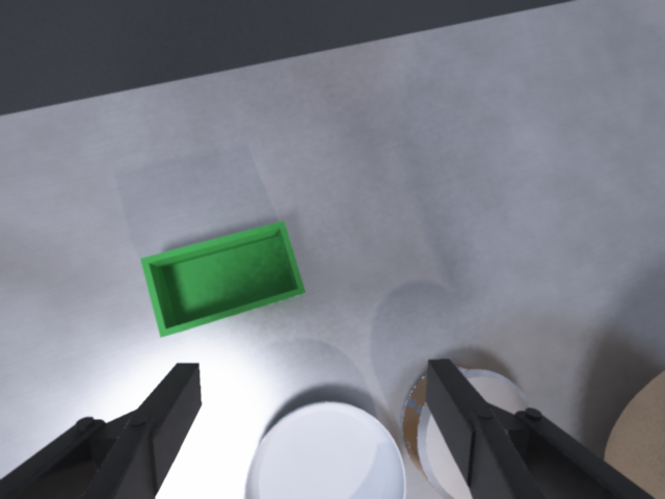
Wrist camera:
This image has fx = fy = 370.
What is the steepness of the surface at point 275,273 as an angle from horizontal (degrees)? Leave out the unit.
0
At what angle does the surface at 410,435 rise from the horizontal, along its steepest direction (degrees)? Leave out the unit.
90
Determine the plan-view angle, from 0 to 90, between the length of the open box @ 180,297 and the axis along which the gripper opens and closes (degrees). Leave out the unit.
17
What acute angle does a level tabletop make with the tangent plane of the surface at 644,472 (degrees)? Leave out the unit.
69
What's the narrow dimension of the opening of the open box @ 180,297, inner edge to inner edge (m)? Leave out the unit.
0.040
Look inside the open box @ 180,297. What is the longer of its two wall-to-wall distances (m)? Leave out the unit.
0.080
